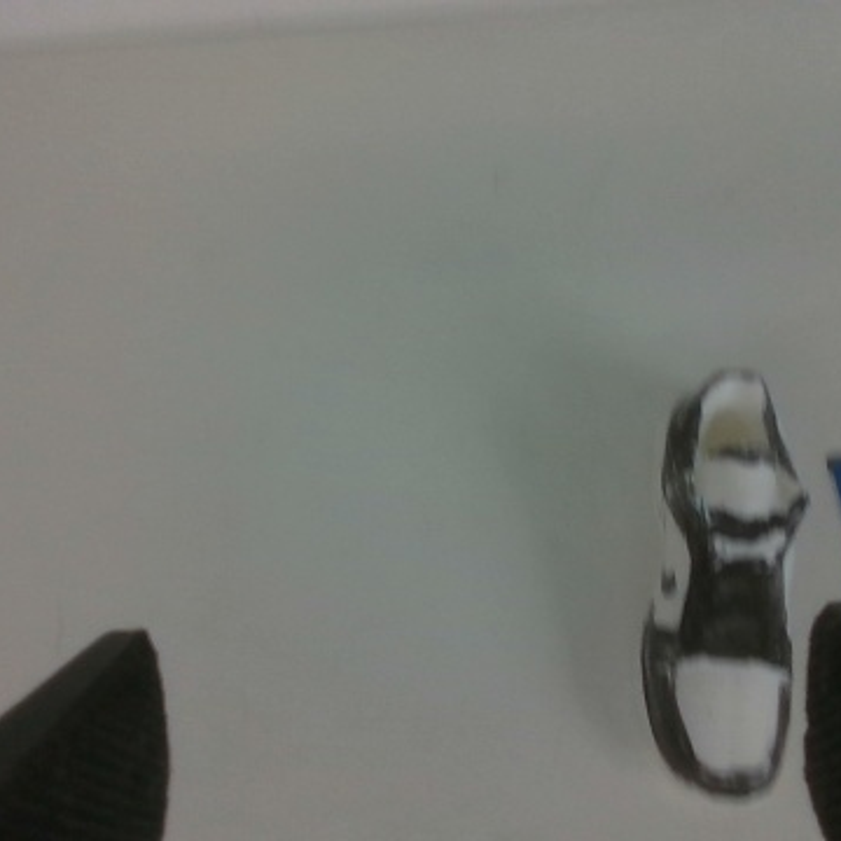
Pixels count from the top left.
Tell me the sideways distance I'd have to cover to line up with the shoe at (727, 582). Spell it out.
Right nine centimetres.
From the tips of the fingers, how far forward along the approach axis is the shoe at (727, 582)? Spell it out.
Twenty-two centimetres.
